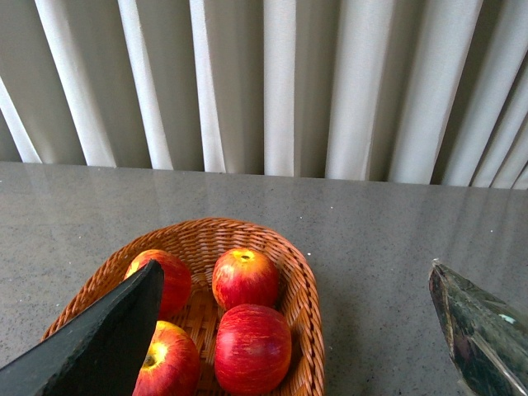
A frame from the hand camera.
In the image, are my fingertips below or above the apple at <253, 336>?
above

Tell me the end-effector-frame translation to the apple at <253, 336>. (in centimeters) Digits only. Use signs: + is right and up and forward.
[-1.7, -15.0, 9.4]

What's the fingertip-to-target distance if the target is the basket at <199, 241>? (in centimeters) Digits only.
34.3

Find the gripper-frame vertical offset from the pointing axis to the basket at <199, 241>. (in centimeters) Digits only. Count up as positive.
-18.9

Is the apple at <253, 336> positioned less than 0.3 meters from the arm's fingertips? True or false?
true

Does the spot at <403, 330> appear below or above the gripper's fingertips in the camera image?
below

